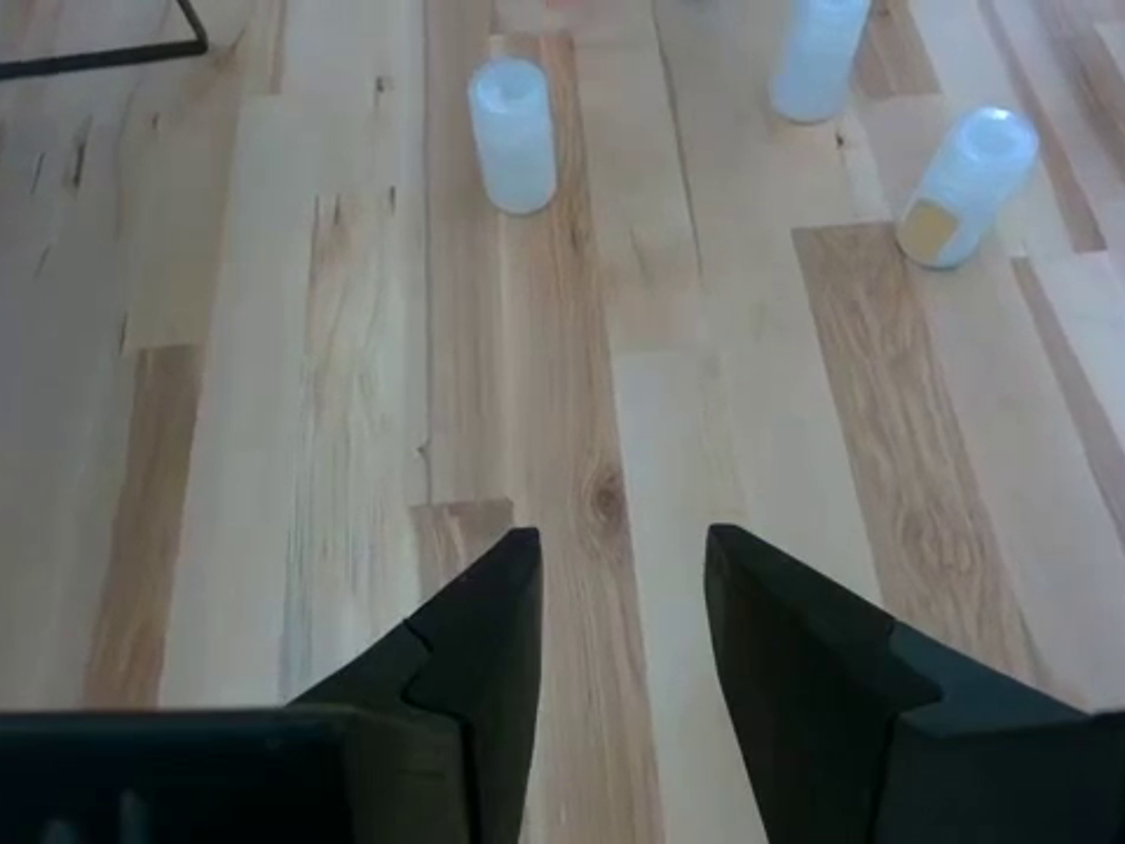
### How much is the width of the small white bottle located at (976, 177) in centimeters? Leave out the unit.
3.0

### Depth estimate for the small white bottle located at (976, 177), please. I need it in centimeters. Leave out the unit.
28.4

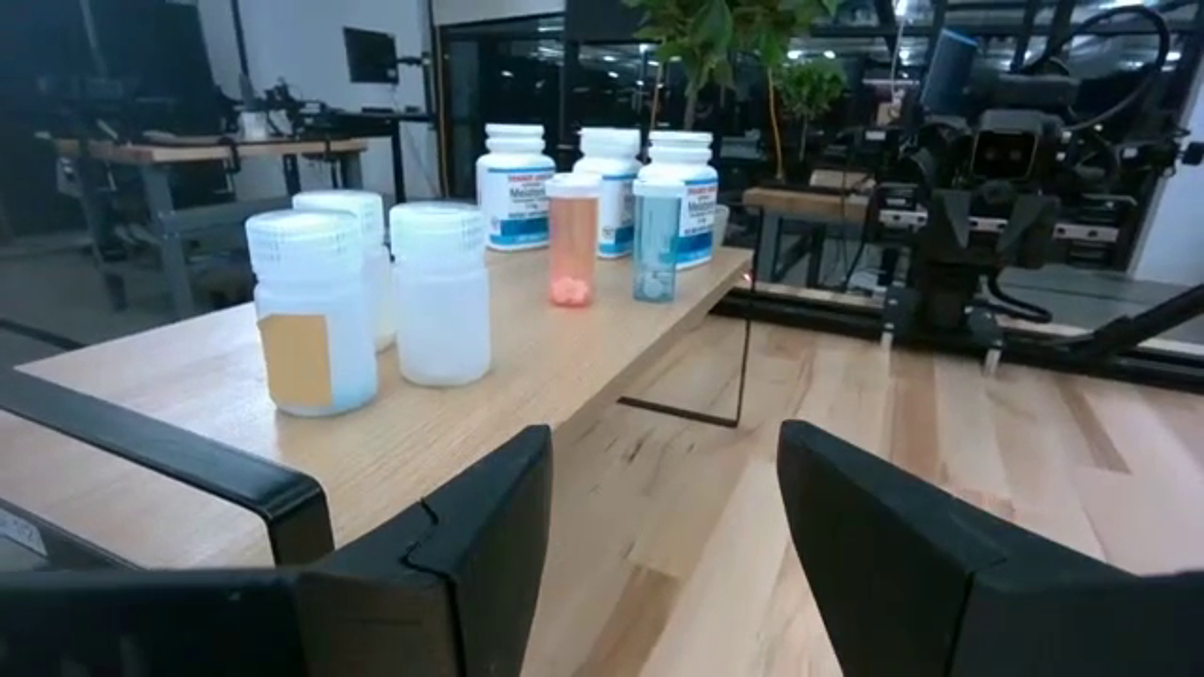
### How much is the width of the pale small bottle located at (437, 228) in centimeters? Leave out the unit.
3.0

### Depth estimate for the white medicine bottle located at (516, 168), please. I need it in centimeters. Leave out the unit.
52.6

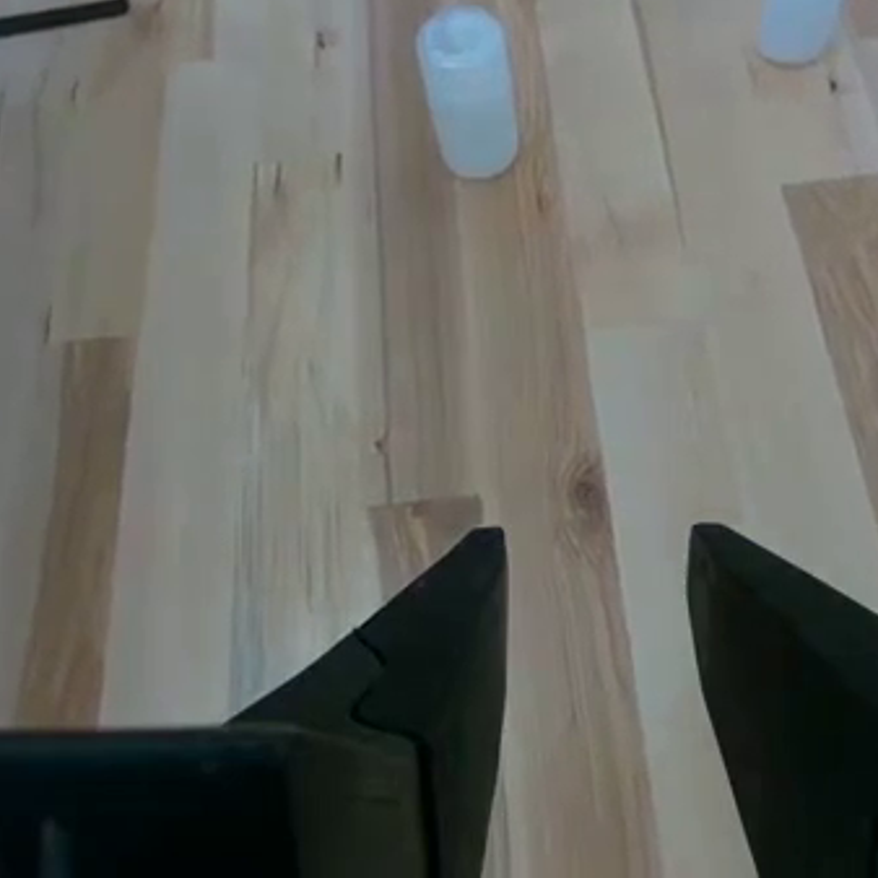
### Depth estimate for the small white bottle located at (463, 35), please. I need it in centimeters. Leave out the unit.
30.5

